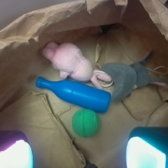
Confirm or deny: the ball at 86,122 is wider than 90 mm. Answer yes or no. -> No
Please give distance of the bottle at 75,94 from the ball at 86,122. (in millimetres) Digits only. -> 42
